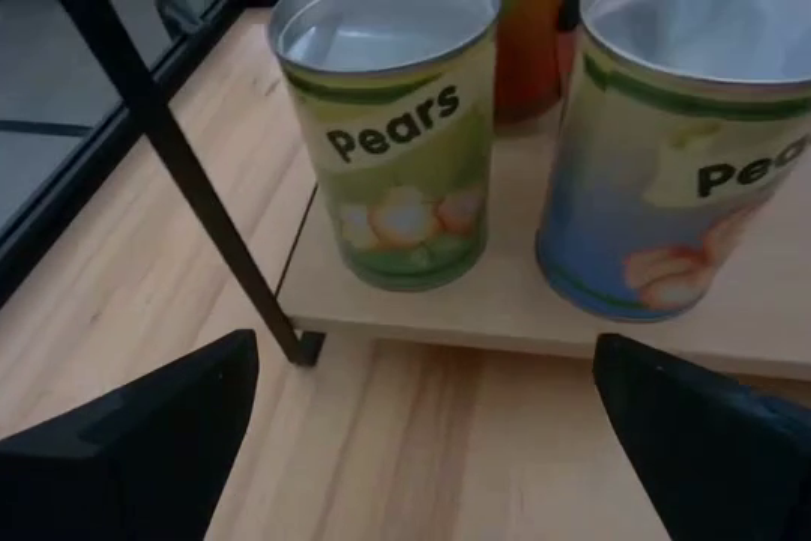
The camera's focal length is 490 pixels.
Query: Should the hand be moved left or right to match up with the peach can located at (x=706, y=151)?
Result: Right
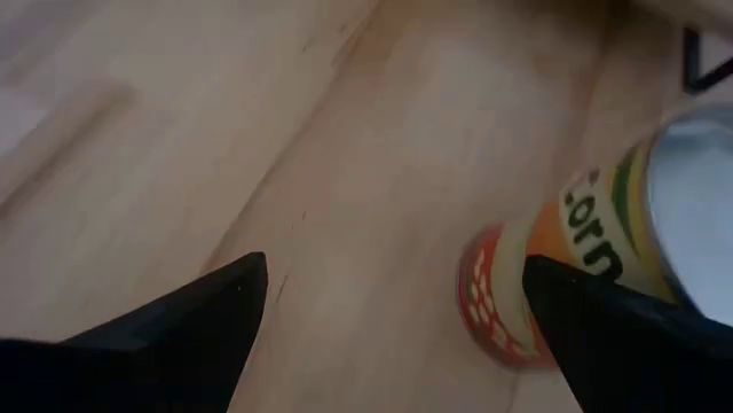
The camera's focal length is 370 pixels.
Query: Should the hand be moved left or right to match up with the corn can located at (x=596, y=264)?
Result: Right
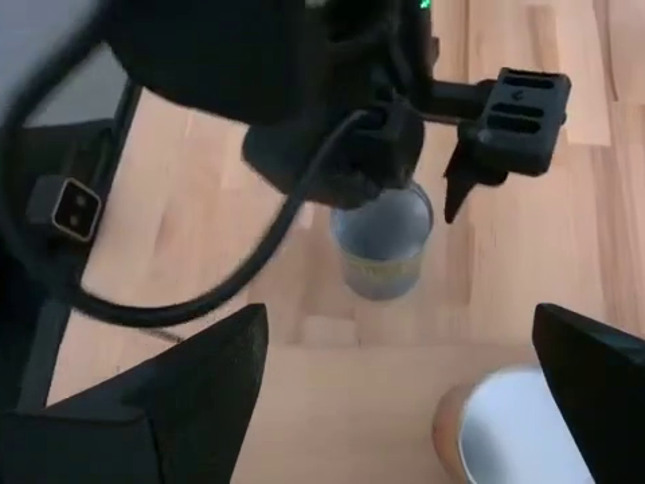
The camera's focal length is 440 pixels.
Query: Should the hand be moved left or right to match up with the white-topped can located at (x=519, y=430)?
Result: Right
